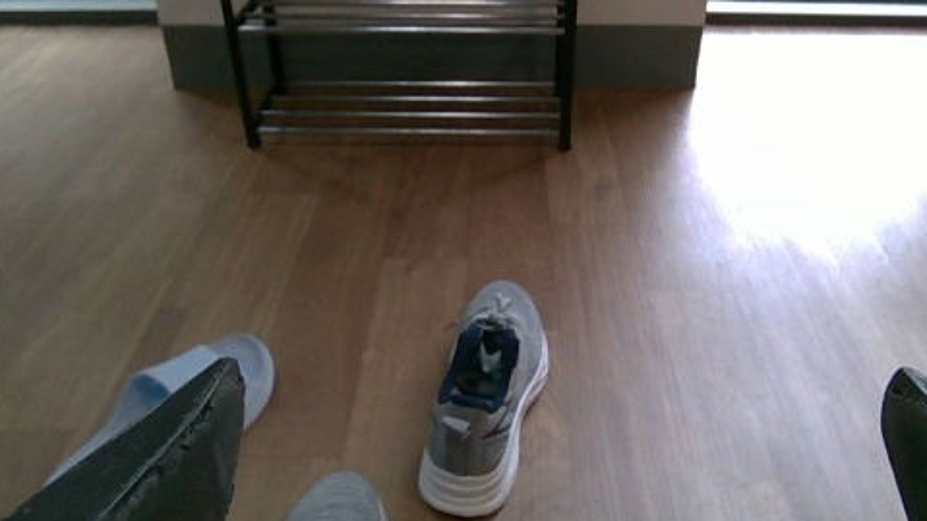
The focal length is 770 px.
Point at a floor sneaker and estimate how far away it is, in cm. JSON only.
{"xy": [494, 380], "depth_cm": 62.9}
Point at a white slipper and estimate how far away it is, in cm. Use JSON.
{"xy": [146, 390], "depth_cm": 69.9}
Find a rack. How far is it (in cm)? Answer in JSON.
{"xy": [511, 109], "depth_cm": 130.5}
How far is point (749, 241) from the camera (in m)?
0.99
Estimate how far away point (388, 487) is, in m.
0.69
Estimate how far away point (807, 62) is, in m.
1.51
